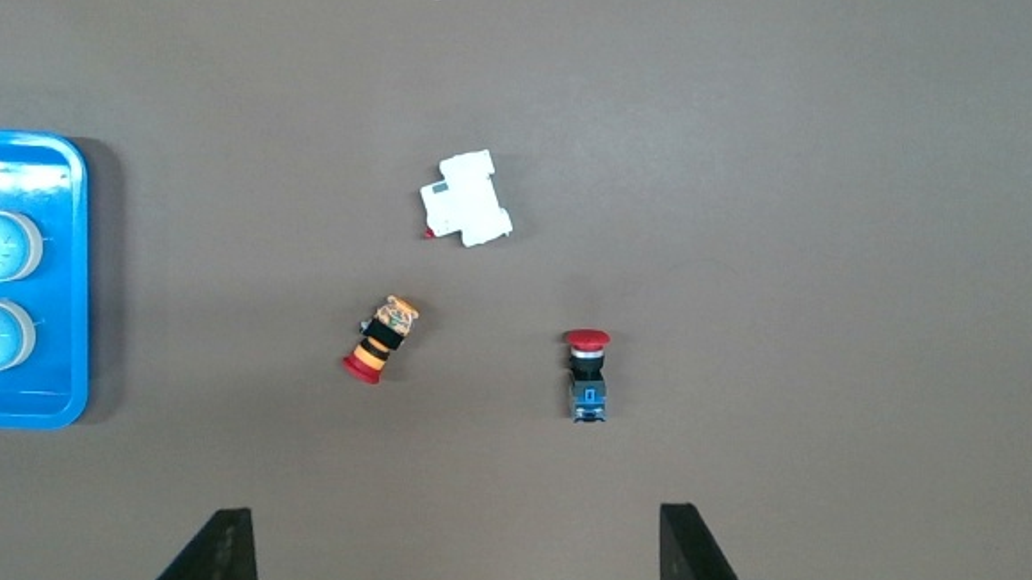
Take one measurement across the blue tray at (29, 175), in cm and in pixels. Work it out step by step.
Actual size ~ 26.0 cm
Opposite edges: (8, 132), (8, 426)
Size in pixels = 426 - 132 = 294 px
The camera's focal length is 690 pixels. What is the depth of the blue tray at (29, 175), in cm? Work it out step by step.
Depth = focal length * actual size / size in pixels = 690 * 26.0 / 294 = 61.0 cm
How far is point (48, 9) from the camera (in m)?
0.61
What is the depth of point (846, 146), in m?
0.62
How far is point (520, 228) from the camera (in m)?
0.63
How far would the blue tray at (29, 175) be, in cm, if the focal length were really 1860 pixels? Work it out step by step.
Depth = focal length * actual size / size in pixels = 1860 * 26.0 / 294 = 164.5 cm
